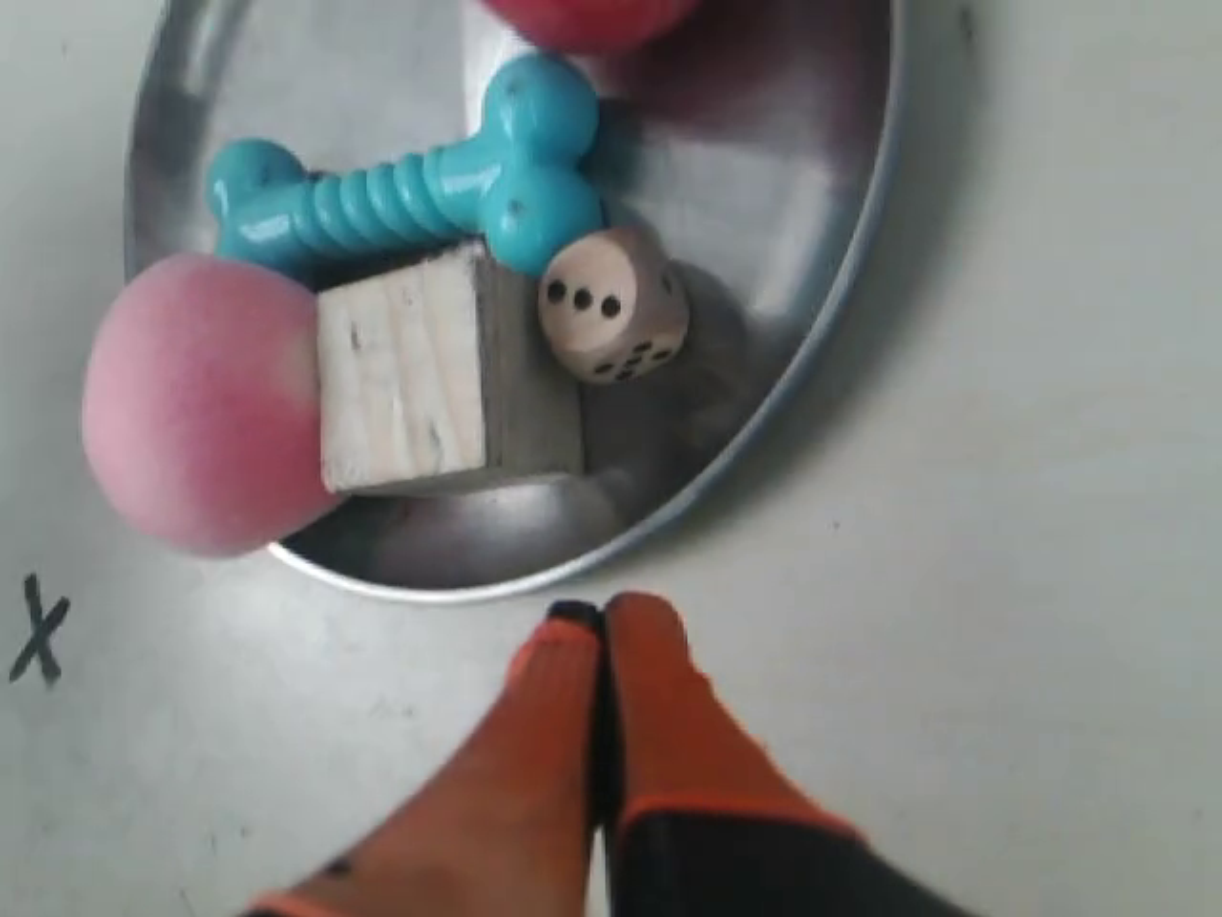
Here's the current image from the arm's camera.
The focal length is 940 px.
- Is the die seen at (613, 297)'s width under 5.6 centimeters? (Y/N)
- Y
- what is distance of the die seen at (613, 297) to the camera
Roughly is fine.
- roughly 9 inches
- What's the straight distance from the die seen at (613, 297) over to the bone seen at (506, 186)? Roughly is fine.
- roughly 2 inches
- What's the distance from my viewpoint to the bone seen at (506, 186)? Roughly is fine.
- roughly 10 inches
